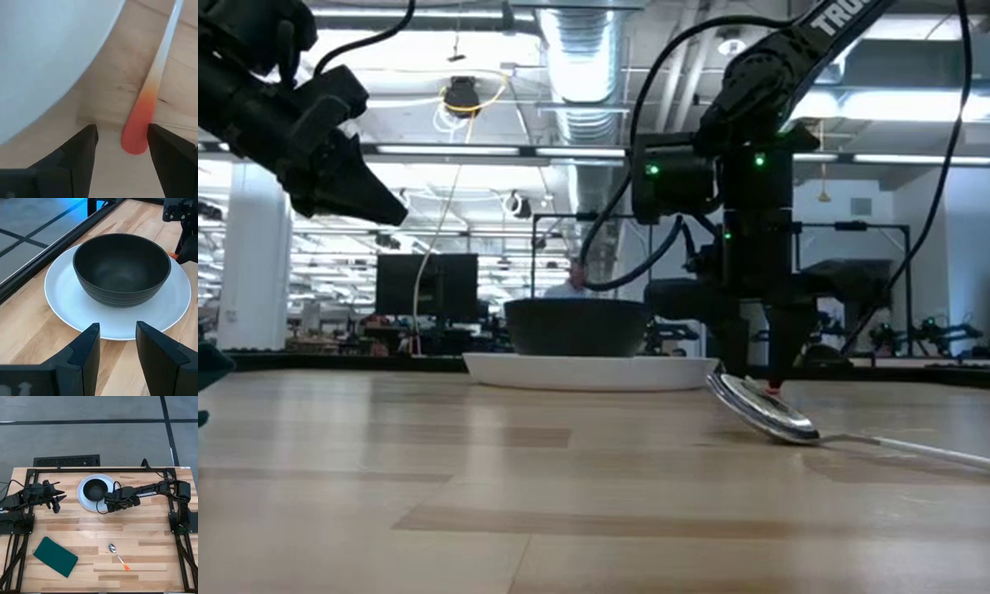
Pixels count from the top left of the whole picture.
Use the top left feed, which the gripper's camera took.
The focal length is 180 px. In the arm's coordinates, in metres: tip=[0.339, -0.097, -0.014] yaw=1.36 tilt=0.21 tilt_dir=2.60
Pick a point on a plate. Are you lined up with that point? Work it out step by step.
Plate: pixel (11, 66)
Where the gripper would land: (120, 128)
Error right in the picture ≈ -0.060 m
Error up in the picture ≈ 0.038 m
Picture right, in the arm's axes = (cos(yaw), sin(yaw)) = (cos(1.36), sin(1.36)) = (0.209, 0.978)
Picture up, in the arm's axes = (-sin(yaw), cos(yaw)) = (-0.978, 0.209)
Move = error right × picture right + error up × picture up = -0.060 × (0.209, 0.978) + 0.038 × (-0.978, 0.209) = (-0.050, -0.051) m
New position = tip + move = (0.339, -0.097) + (-0.050, -0.051) = (0.289, -0.148) m
Distance to move = √((-0.050)² + (-0.051)²) = 0.071 m
Lined up (within 0.02 m)? 0.071 ≥ 0.02, so no
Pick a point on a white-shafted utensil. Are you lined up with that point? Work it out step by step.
White-shafted utensil: pixel (164, 44)
Where the gripper would land: (120, 128)
Error right in the picture ≈ 0.027 m
Error up in the picture ≈ 0.053 m
Picture right, in the arm's axes = (cos(yaw), sin(yaw)) = (cos(1.36), sin(1.36)) = (0.209, 0.978)
Picture up, in the arm's axes = (-sin(yaw), cos(yaw)) = (-0.978, 0.209)
Move = error right × picture right + error up × picture up = 0.027 × (0.209, 0.978) + 0.053 × (-0.978, 0.209) = (-0.046, 0.037) m
New position = tip + move = (0.339, -0.097) + (-0.046, 0.037) = (0.293, -0.060) m
Distance to move = √((-0.046)² + 0.037²) = 0.059 m
Lined up (within 0.02 m)? 0.059 ≥ 0.02, so no
